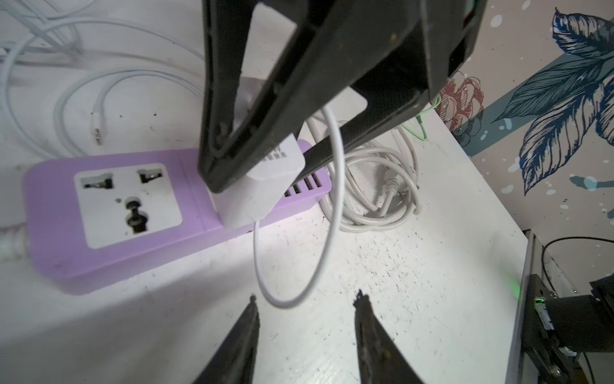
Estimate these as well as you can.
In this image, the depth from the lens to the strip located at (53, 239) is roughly 7.9 centimetres.
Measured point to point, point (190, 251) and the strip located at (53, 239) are 5.3 centimetres apart.
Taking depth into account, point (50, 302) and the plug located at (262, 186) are 10.3 centimetres apart.
